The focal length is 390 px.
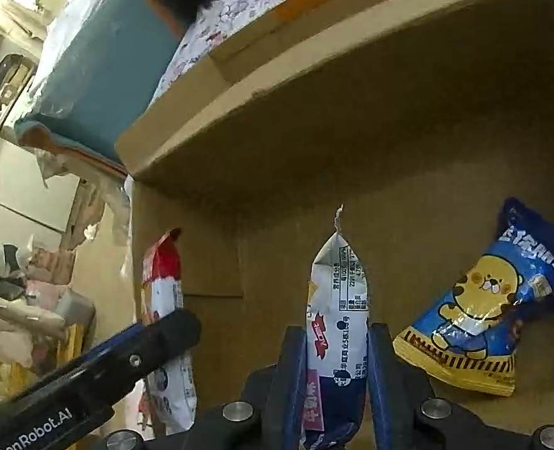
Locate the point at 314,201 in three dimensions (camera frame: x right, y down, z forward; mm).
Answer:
(28, -17, 286)

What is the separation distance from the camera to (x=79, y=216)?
2.41 meters

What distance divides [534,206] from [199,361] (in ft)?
0.80

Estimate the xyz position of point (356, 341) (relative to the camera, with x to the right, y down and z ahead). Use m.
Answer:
(0.023, 0.035, 0.110)

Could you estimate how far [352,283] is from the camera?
0.12 m

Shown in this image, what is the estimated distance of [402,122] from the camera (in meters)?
0.23

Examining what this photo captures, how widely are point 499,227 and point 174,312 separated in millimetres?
181

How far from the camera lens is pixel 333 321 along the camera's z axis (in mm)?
113

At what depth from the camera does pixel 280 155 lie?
0.26 metres

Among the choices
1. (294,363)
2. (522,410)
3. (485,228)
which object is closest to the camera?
(294,363)

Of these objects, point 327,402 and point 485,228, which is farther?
point 485,228

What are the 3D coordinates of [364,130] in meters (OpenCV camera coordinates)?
(0.053, -0.060, 0.233)

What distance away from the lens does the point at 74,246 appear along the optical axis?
226.5cm

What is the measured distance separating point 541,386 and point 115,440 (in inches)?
7.93

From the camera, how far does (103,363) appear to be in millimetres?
131

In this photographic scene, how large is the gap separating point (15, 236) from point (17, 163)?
20.12 inches

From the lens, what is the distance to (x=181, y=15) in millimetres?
846

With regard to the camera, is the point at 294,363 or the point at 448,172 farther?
the point at 448,172

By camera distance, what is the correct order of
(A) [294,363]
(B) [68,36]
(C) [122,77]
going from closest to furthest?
(A) [294,363]
(C) [122,77]
(B) [68,36]

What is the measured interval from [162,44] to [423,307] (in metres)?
0.78

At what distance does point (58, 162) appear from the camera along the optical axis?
85.6 cm

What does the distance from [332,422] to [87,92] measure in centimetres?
62.5

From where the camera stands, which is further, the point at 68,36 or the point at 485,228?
the point at 68,36
